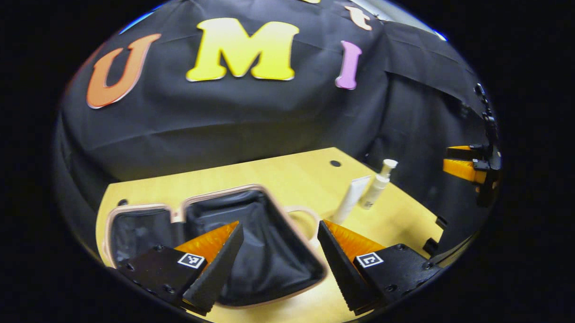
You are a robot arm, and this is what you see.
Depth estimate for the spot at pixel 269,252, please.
The camera is 24.5 centimeters from the spot at pixel 269,252.
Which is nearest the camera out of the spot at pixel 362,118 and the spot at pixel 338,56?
The closer one is the spot at pixel 338,56.
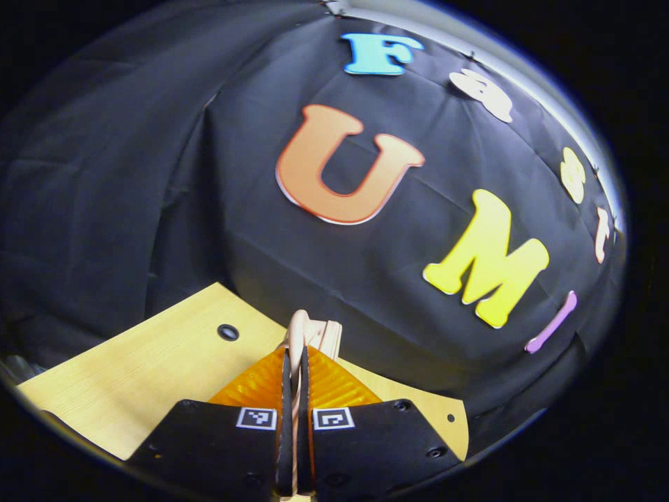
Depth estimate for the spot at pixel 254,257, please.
The camera is 48.3 centimeters from the spot at pixel 254,257.
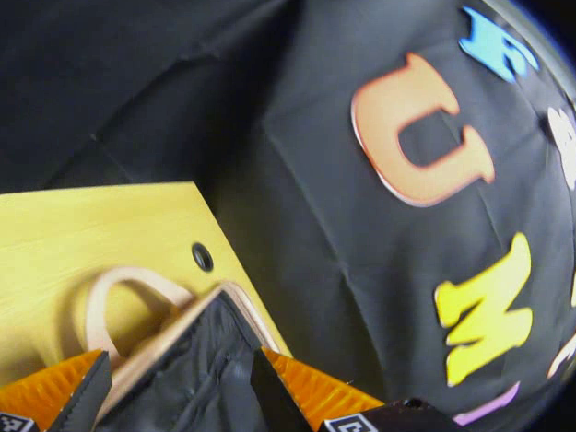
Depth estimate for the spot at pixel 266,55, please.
The camera is 45.5 centimeters from the spot at pixel 266,55.
